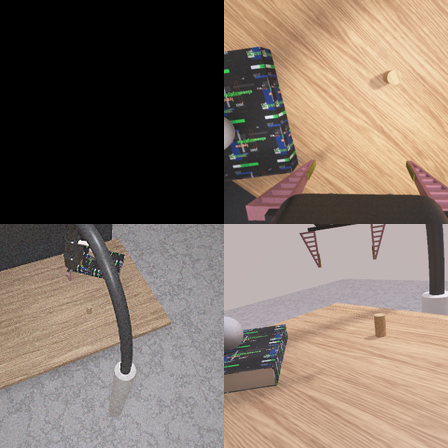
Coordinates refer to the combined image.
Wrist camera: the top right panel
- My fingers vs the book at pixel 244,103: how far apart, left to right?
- Probably 20.8 cm to the left.
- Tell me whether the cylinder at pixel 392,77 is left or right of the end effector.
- I'm going with right.
